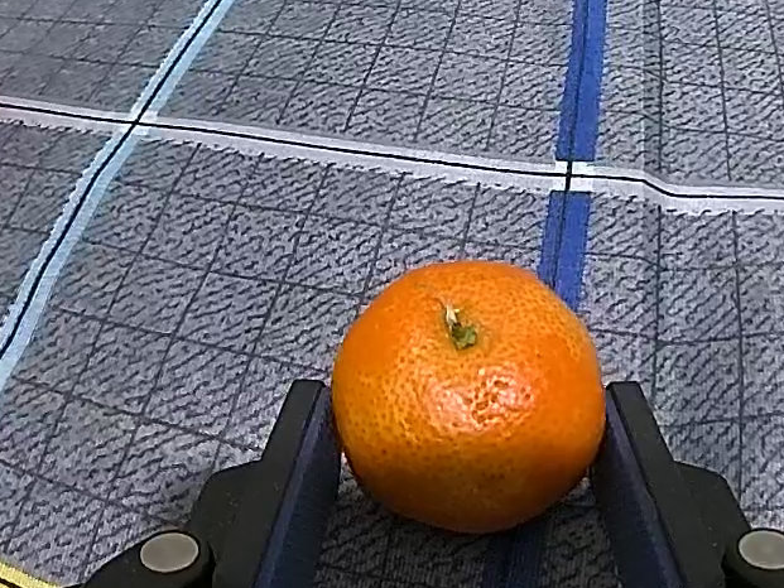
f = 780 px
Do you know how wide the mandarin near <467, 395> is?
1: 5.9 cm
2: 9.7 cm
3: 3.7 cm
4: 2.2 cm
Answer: 3
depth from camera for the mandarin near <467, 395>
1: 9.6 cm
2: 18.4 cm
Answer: 1
